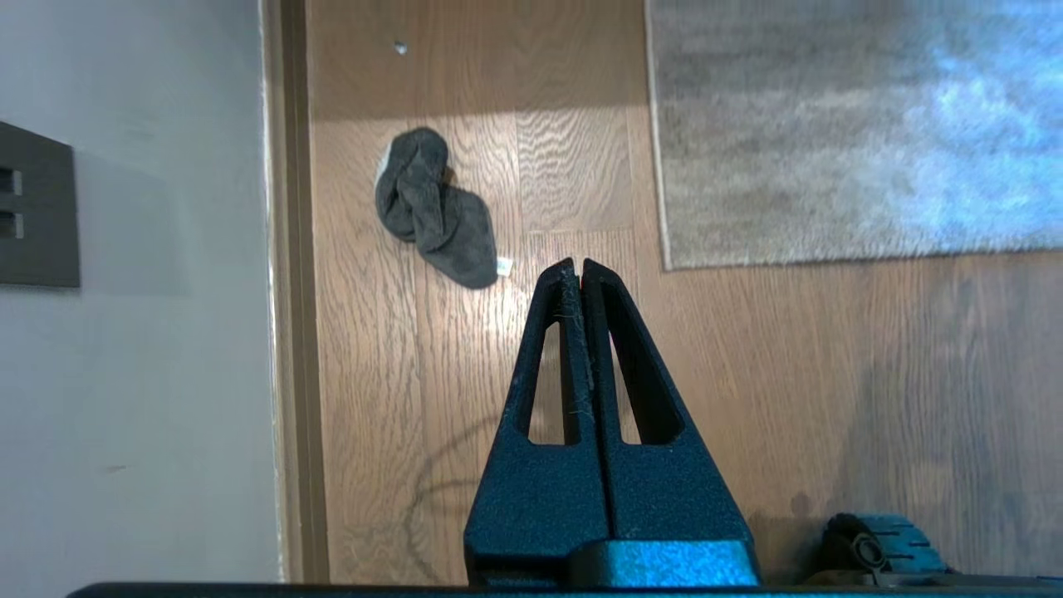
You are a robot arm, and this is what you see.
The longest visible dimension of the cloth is 18.2 cm.
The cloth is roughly 9.8 cm across.
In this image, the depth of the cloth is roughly 55.5 cm.
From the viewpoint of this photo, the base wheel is 45.1 cm away.
